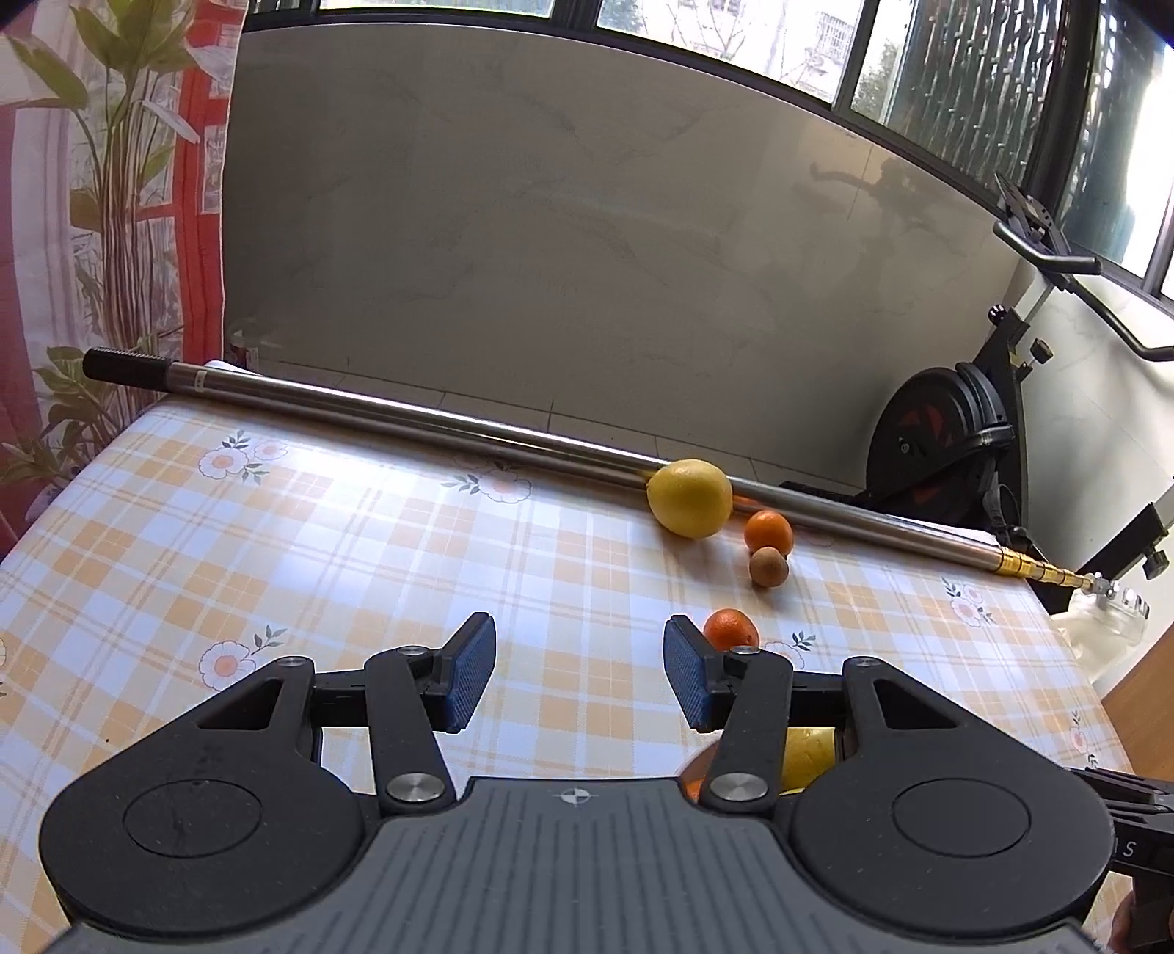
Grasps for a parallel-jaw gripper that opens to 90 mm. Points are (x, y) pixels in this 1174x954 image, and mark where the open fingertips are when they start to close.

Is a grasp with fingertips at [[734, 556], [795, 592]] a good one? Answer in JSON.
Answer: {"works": true}

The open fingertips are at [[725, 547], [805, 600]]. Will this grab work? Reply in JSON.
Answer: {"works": true}

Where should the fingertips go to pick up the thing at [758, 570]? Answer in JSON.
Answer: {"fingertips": [[732, 575], [793, 576]]}

